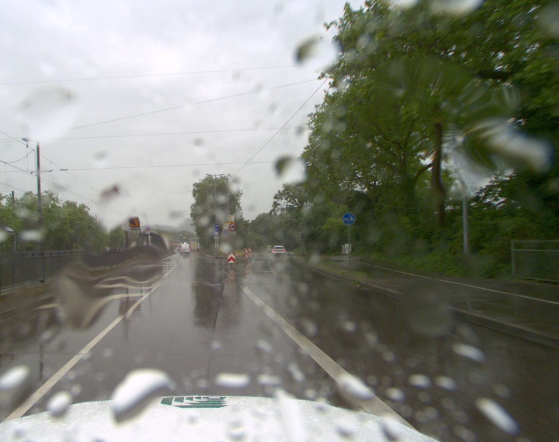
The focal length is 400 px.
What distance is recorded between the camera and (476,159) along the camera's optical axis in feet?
87.1

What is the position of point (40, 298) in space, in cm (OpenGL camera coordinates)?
(-647, -206, -954)

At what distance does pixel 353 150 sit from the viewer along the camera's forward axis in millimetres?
25455

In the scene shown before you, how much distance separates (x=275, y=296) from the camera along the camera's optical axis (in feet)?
95.3

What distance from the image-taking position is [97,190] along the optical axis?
26.0m

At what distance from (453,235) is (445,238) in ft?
3.32

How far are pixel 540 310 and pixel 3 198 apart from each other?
76.9m

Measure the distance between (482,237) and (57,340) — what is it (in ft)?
60.6

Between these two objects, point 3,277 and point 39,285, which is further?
point 39,285

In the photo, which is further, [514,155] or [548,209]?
[548,209]

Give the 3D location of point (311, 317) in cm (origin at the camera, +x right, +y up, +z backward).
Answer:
(58, -203, -868)

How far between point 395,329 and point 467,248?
11.5 metres

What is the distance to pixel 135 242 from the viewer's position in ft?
101

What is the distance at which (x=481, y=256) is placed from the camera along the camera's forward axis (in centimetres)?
1845

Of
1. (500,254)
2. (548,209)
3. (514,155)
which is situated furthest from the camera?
(500,254)

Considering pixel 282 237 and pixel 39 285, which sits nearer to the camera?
pixel 39 285

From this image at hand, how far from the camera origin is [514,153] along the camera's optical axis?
13.0m

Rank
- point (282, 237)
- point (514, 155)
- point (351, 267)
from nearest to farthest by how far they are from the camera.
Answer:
point (514, 155)
point (351, 267)
point (282, 237)

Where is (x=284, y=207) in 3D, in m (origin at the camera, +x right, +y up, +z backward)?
(0.08, 1.86, -63.18)

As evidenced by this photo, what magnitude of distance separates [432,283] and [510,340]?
23.8ft

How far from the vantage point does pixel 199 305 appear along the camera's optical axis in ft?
92.9

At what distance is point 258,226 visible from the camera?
96.7ft

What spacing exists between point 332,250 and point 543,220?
134ft
